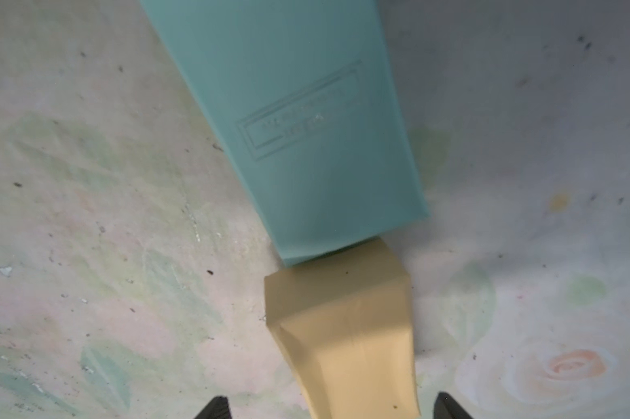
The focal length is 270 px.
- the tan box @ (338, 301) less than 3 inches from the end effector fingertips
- yes
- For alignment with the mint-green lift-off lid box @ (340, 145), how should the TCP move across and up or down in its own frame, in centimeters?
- Move 0.4 centimeters to the right and 7.9 centimeters up.
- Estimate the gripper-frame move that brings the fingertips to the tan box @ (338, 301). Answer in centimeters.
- Using the gripper's own axes, the move from the fingertips to the tan box @ (338, 301) is 0.4 centimeters to the right, 3.7 centimeters up and 0.6 centimeters forward.
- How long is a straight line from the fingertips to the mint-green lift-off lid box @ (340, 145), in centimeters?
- I'd put it at 8.0 centimeters.
